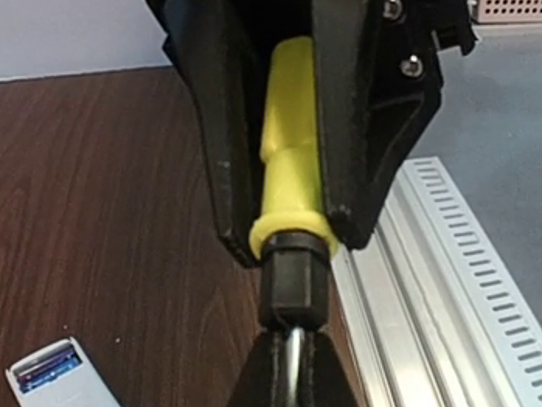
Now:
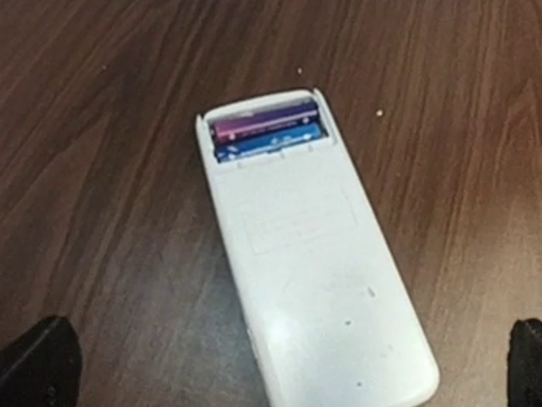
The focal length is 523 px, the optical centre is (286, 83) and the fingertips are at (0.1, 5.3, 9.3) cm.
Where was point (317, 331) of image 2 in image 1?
out of view
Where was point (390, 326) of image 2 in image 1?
out of view
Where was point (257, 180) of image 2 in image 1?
[45, 398]
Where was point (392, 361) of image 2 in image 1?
out of view
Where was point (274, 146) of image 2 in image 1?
[52, 376]
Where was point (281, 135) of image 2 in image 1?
[56, 369]
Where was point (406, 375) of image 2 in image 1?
out of view
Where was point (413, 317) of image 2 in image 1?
out of view
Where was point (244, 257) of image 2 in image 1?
out of view
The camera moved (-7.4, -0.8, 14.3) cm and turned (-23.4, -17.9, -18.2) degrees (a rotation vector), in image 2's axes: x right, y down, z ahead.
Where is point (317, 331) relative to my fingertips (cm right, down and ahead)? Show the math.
Match in image 1: out of view, so can't triangulate
Depth by eye ≈ 15.2 cm
Right of the camera ≈ 1.0 cm
Down from the camera ≈ 7.8 cm
Offset = (right, down, depth) − fingertips = (1.0, 7.8, 15.2) − (0.1, 5.3, 9.3) = (0.9, 2.5, 5.9) cm
Is that point where the fingertips would close? no
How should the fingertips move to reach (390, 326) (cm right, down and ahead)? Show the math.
Match in image 1: out of view, so can't triangulate
Depth by eye ≈ 15.3 cm
Right of the camera ≈ 3.3 cm
Down from the camera ≈ 7.8 cm
Offset = (right, down, depth) − fingertips = (3.3, 7.8, 15.3) − (0.1, 5.3, 9.3) = (3.2, 2.5, 6.0) cm
Is that point where the fingertips would close? no
